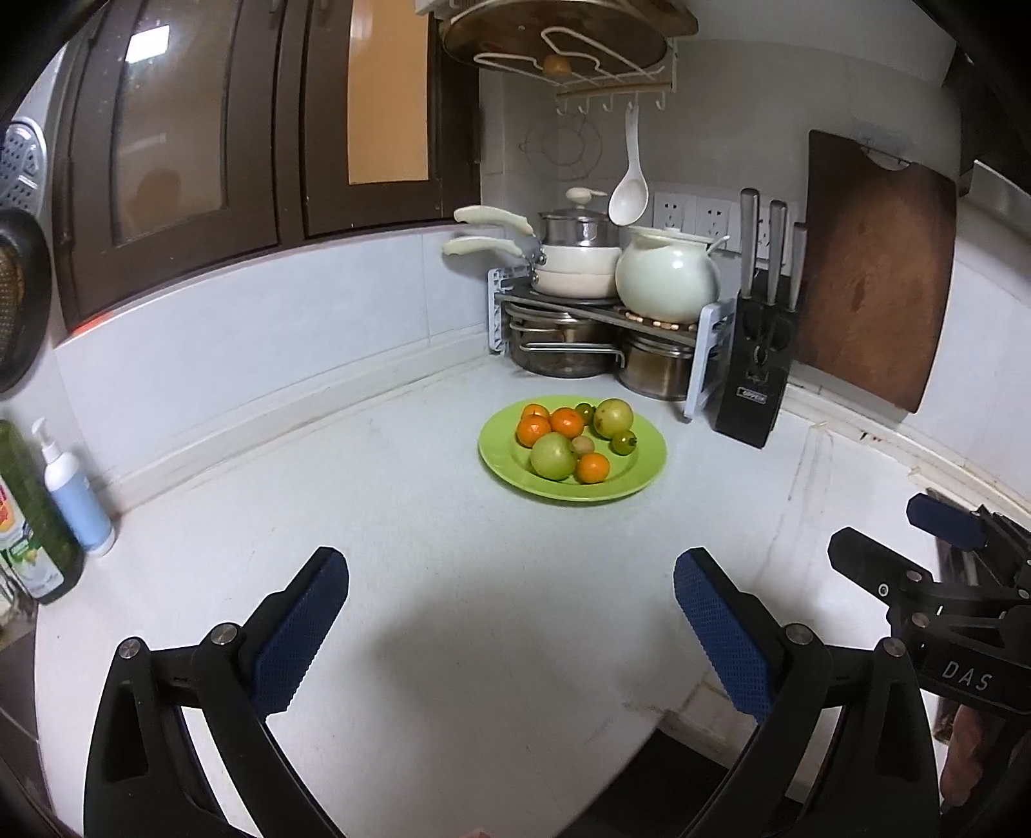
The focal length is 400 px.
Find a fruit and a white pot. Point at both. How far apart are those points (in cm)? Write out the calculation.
Fruit: pixel (553, 457), depth ≈ 40.1 cm
White pot: pixel (667, 278), depth ≈ 46.3 cm
Difference across the image ≈ 28.2 cm
Depth difference = 46.3 − 40.1 = 6.2 cm
Distance = √(difference across the image² + depth difference²) = √(28.2² + 6.2²) = 28.9 cm
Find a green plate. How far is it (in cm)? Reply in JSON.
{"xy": [506, 457], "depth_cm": 44.5}
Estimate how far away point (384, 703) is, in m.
0.22
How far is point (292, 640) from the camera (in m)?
0.07
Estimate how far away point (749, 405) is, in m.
0.47
